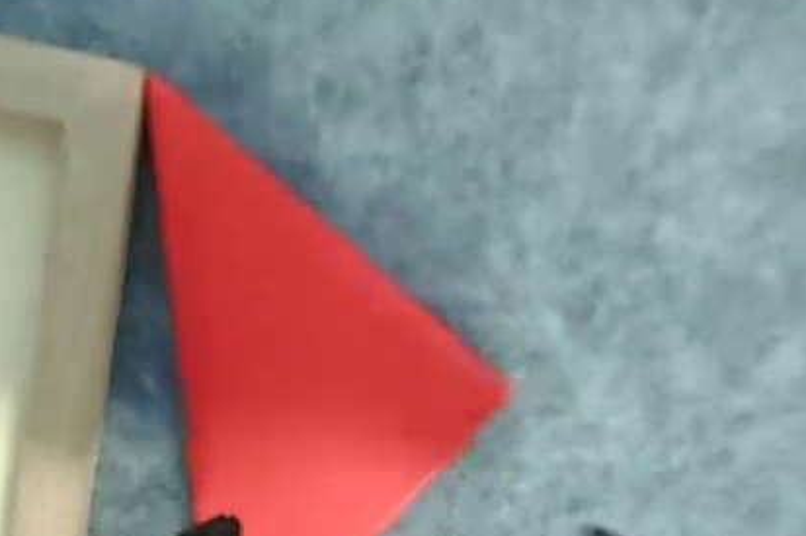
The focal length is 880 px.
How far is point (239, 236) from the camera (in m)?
0.128
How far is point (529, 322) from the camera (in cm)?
13.4
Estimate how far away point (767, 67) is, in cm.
12.4
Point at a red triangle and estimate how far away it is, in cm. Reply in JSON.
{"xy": [334, 396], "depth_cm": 13.4}
